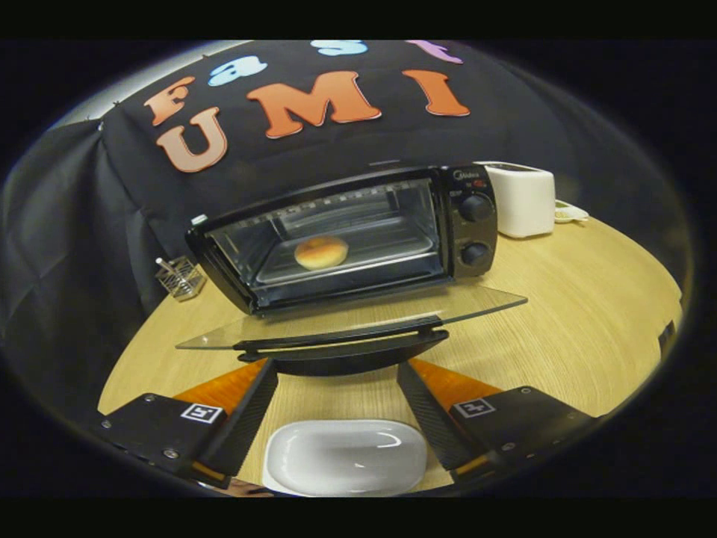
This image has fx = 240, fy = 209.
the surface at x=292, y=436 camera distance (millimetres) = 167
the surface at x=157, y=222-the surface at x=128, y=243 closer to camera = surface at x=128, y=243
depth to the surface at x=345, y=116 (millimetres) = 572
